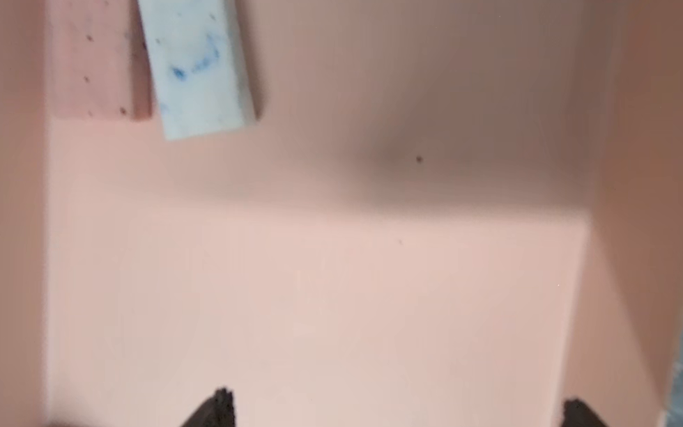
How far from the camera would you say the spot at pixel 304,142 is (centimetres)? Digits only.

14.4

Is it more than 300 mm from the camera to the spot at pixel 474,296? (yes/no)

No.

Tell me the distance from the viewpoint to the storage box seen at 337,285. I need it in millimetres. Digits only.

153

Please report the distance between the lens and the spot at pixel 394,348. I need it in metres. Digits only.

0.156

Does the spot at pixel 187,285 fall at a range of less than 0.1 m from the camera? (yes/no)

No.

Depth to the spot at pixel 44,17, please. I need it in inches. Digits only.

5.7

